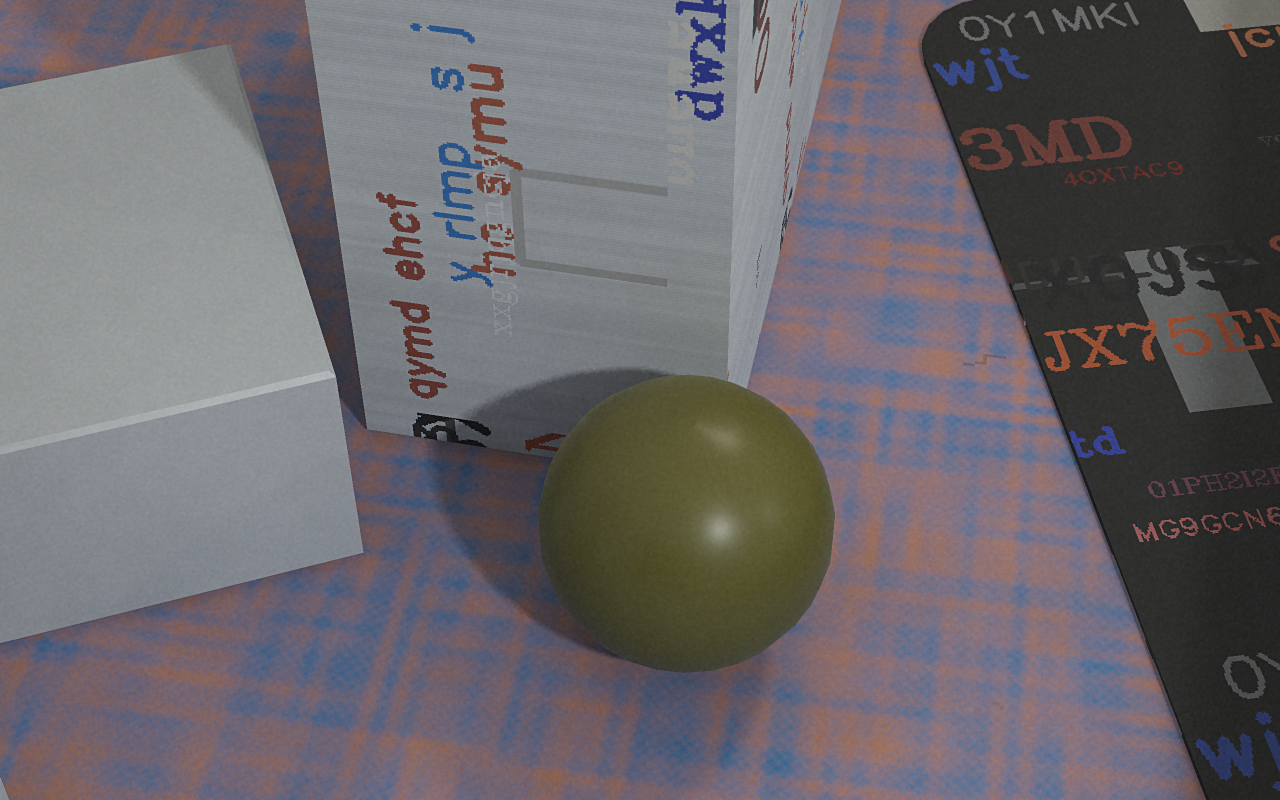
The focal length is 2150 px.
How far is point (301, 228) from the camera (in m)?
0.387
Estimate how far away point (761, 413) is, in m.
0.301
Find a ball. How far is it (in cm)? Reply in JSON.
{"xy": [686, 523], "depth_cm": 29.0}
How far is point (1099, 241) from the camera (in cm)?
38.2
